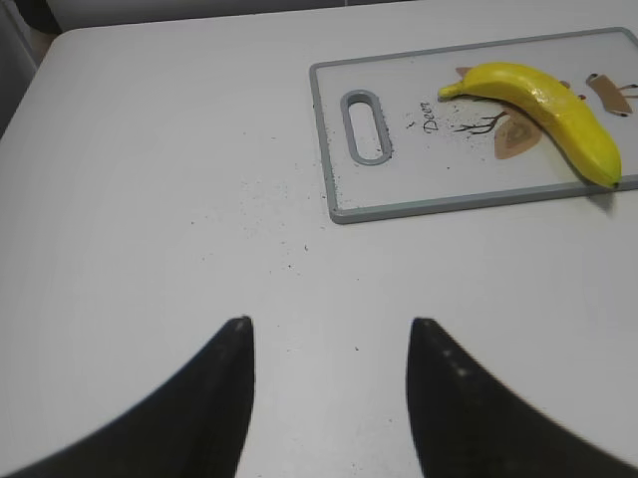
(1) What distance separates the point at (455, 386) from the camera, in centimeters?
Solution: roughly 9.8cm
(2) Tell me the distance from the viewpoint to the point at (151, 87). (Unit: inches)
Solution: roughly 21.8in
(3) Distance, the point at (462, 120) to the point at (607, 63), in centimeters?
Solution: roughly 18.4cm
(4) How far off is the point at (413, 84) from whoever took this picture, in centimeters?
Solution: roughly 52.3cm
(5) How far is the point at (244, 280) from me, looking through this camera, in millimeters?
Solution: roughly 393mm
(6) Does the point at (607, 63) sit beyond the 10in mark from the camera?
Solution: yes
